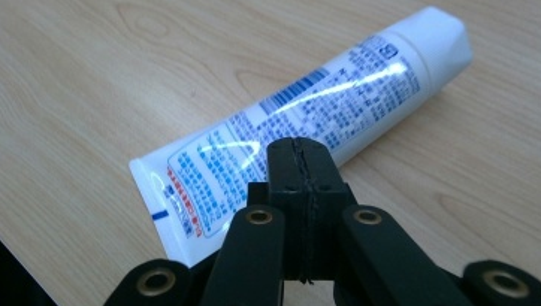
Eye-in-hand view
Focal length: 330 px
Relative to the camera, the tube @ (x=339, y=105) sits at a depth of 13.3 cm.
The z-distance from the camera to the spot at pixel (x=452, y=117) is 16.2 cm.
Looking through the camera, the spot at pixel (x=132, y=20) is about 19.9 cm away.
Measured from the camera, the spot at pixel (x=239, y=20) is 19.5 cm away.
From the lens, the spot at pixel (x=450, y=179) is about 14.9 cm away.
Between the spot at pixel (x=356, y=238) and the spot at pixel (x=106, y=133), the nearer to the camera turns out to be the spot at pixel (x=356, y=238).
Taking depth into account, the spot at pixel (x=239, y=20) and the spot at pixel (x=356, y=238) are 16.7 cm apart.
